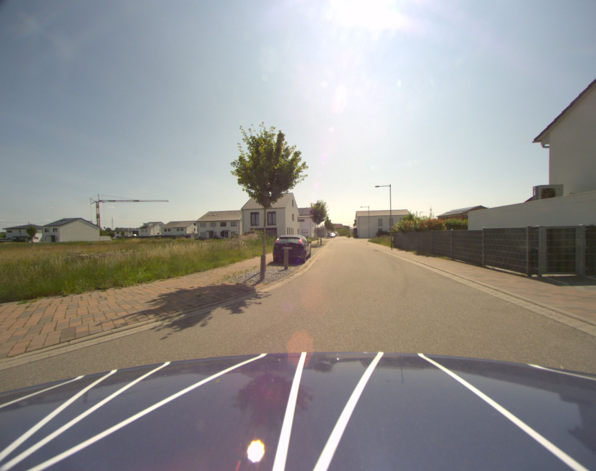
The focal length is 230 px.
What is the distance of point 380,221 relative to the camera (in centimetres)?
6181

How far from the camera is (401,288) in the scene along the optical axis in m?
6.57

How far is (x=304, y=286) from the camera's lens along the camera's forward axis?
7396mm

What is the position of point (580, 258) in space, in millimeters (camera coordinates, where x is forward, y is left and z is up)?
(6186, -8007, -649)

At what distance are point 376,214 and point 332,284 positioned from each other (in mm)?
58889

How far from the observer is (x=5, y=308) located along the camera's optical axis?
5.53m

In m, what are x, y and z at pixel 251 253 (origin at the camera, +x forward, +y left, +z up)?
(17.08, 3.47, -1.34)

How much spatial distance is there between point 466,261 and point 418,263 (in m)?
1.91

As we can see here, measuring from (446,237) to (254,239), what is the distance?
2322cm

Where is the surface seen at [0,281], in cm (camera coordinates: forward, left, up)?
(623, 784, -122)

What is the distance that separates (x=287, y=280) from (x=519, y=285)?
689 centimetres

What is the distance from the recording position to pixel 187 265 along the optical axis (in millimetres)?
10293

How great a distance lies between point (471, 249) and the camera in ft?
30.7

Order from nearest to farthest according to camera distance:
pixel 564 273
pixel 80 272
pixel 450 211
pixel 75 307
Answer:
pixel 75 307 → pixel 564 273 → pixel 80 272 → pixel 450 211

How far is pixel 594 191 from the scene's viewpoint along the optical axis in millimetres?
8726

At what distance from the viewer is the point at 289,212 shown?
1643 inches

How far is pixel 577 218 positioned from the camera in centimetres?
665

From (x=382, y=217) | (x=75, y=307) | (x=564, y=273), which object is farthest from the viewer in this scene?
(x=382, y=217)

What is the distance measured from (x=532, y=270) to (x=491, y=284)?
1341 millimetres

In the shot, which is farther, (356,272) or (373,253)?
(373,253)

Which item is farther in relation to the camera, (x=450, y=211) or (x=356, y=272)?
(x=450, y=211)

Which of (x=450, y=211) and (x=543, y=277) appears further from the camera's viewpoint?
(x=450, y=211)

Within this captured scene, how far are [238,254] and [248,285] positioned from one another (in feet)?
23.3
